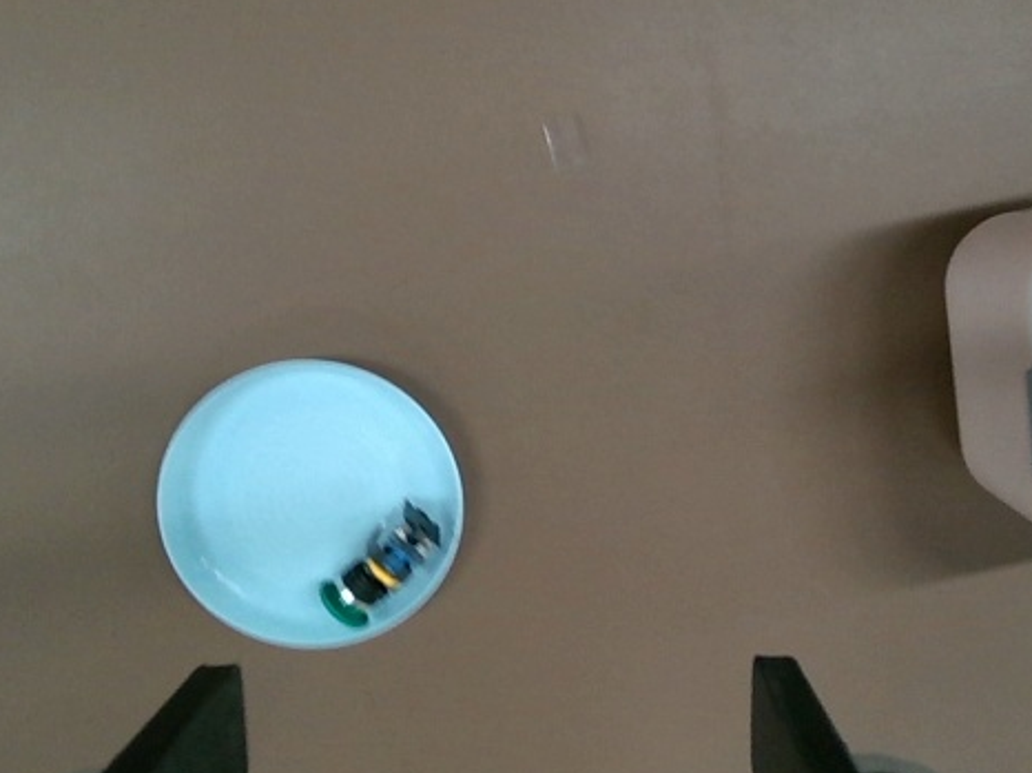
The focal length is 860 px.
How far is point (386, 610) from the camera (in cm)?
54.8
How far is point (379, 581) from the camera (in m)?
0.525
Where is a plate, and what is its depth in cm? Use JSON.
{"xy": [262, 477], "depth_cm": 54.1}
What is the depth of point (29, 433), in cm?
52.3
